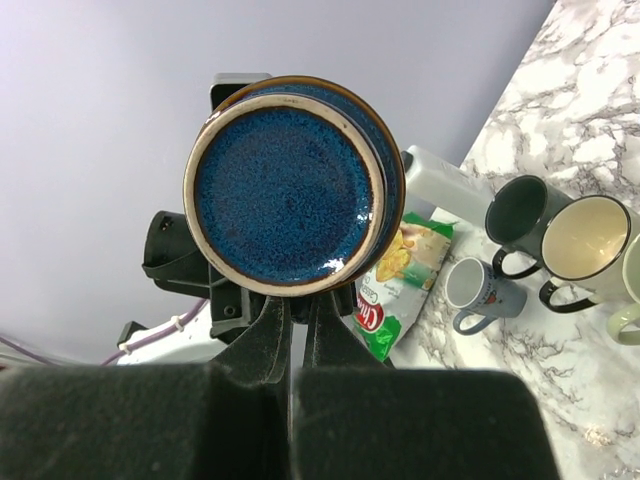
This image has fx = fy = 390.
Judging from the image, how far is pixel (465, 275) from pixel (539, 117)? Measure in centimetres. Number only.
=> 29.8
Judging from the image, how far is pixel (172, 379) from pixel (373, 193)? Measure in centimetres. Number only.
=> 7.4
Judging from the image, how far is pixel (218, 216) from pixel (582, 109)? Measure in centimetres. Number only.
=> 61.6
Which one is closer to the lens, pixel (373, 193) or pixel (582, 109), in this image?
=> pixel (373, 193)
